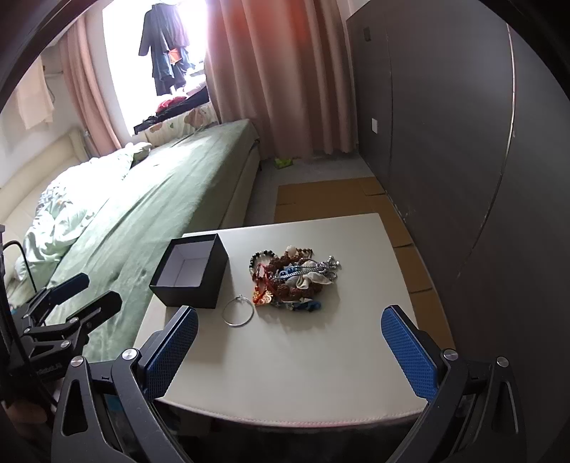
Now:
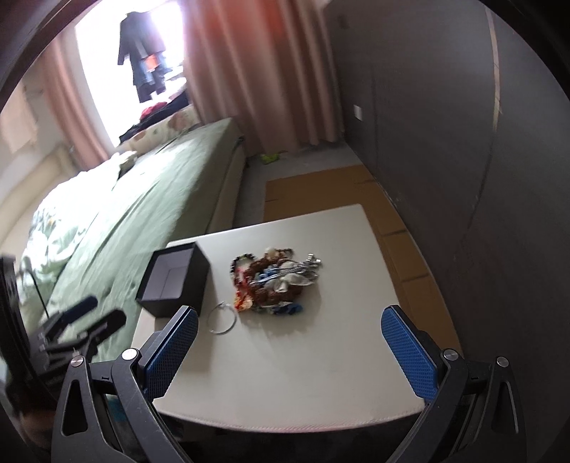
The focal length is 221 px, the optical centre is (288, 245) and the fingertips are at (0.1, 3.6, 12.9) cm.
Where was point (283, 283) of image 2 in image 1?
[305, 280]
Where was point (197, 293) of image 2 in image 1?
[214, 285]
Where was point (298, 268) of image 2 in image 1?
[319, 268]
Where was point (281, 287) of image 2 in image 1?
[303, 284]
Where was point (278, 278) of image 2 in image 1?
[300, 275]
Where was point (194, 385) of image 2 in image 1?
[207, 376]
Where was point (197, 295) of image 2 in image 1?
[213, 286]
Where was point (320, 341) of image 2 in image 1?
[335, 340]
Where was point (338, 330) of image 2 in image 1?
[355, 329]
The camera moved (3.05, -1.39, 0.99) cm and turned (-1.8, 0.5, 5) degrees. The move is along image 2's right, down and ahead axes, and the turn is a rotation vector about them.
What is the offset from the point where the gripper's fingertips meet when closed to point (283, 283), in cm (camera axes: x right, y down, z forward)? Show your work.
In image 1: (305, 280)
Lens distortion: small
Without the rotation = (305, 280) rotated by (1.8, -0.5, -5) degrees = (306, 271)
Parallax in x = 306 - 283 = 23 px
Pixels from centre = 306 - 288 = 18 px
Depth = (focal length * move right - pixels from centre * move ahead) / parallax = (221 * 3.05 - 18 * 0.99) / 23 = (674.05 - 17.82) / 23 = 656.23 / 23 = 28.5 cm
Right of the camera = (x - centre x) * depth / focal length = (283 - 288) * 28.5 / 221 = -0.6 cm
Down from the camera = (y - centre y) * depth / focal length = (283 - 245) * 28.5 / 221 = 4.9 cm
Offset = (right, down, depth) - fingertips = (-0.6, 4.9, 28.5) - (0.1, 3.6, 12.9) = (-0.7, 1.3, 15.6) cm
Between the fingers? no
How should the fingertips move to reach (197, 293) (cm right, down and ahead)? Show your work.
In image 1: (214, 285)
Lens distortion: too large to triangulate
Depth by eye: about 32.4 cm
Right of the camera: about -14.4 cm
Down from the camera: about 7.7 cm
Offset = (right, down, depth) - fingertips = (-14.4, 7.7, 32.4) - (0.1, 3.6, 12.9) = (-14.5, 4.1, 19.5) cm
Between the fingers? no
